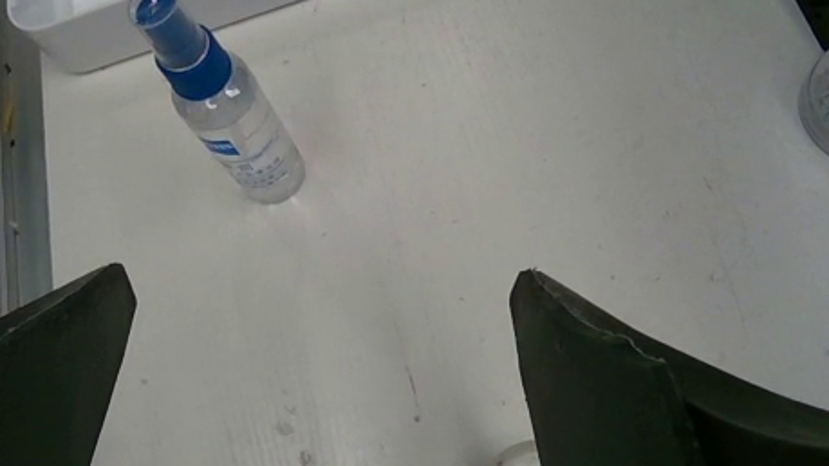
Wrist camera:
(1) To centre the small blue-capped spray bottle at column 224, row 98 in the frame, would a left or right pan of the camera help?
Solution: left
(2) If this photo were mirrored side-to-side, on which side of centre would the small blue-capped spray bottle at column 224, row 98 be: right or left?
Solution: right
